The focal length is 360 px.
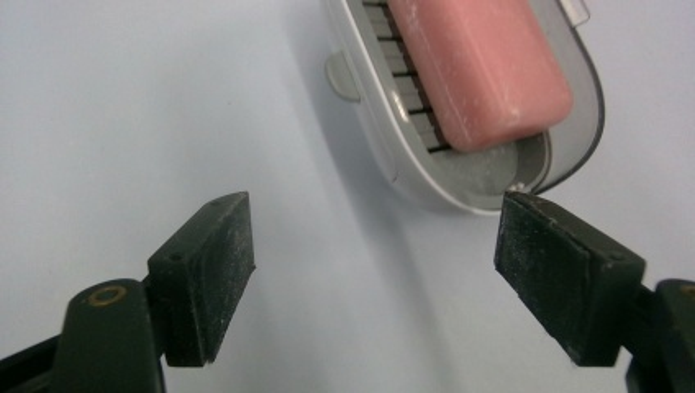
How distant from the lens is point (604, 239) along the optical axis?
0.231ft

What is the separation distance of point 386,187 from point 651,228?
0.131 m

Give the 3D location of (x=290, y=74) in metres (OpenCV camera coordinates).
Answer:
(-0.029, -0.063, 0.185)

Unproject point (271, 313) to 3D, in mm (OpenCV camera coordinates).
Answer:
(-35, 55, 165)

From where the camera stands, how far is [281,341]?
0.163 meters

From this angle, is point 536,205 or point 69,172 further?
point 69,172

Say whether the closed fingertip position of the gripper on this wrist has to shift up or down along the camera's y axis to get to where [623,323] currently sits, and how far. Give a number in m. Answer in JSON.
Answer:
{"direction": "down", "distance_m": 0.017}

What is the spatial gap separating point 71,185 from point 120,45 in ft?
0.255

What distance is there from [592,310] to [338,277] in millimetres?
114

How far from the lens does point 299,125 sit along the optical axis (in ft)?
0.593

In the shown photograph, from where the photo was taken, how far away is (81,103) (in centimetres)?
18.1

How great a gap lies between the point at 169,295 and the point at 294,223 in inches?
4.21

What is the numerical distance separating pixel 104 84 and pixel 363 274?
16.4cm

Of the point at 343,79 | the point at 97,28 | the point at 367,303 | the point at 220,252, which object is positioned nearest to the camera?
the point at 220,252

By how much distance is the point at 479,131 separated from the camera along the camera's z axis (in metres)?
0.120

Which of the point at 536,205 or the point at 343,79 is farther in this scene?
the point at 343,79

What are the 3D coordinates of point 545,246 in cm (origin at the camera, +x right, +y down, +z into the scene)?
(4.4, 1.1, 7.9)

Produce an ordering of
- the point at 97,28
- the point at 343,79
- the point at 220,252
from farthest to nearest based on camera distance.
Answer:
the point at 97,28, the point at 343,79, the point at 220,252

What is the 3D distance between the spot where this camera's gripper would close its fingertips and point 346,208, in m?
0.062

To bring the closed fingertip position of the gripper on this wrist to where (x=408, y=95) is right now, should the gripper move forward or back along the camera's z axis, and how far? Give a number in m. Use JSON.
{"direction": "forward", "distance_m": 0.019}

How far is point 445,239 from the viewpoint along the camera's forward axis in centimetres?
17.1

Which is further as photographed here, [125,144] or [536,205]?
[125,144]

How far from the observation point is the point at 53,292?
6.50 inches

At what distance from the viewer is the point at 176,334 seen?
68 mm

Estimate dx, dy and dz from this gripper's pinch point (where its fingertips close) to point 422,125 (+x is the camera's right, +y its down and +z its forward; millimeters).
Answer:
(19, -33, 19)

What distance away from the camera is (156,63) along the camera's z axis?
0.185m

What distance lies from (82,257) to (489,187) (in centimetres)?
18.6
